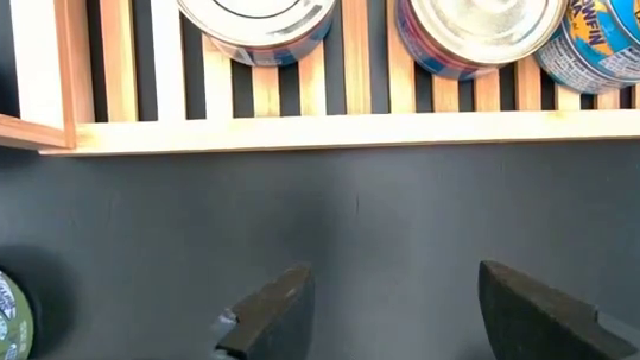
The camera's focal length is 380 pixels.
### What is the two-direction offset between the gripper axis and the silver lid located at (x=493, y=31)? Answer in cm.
5.8 centimetres to the right, 7.6 centimetres up

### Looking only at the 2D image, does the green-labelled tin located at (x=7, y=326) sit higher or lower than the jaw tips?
lower

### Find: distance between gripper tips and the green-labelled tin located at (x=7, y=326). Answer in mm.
~203 millimetres

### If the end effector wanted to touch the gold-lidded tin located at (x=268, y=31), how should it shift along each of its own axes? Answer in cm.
5.5 centimetres to the left, 7.5 centimetres up, 11.0 centimetres forward

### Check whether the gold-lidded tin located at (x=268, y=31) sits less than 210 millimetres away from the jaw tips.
yes

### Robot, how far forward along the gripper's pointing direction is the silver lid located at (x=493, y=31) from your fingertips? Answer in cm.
~11.9 centimetres

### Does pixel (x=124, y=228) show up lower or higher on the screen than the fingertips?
higher

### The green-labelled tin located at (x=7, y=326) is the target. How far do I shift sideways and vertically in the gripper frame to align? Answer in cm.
18.5 centimetres to the left, 6.1 centimetres down

